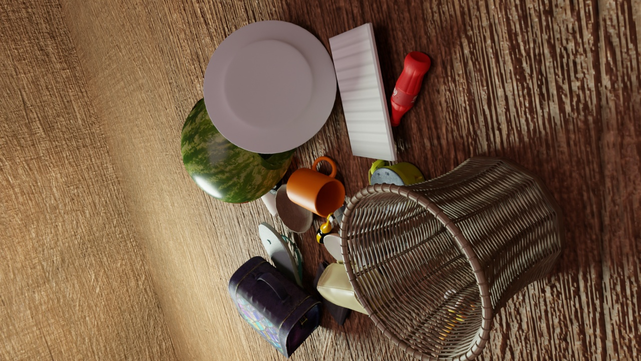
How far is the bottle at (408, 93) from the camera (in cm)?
68.1
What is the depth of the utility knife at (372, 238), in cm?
87.8
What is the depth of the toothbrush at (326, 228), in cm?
93.4
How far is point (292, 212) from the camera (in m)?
1.019
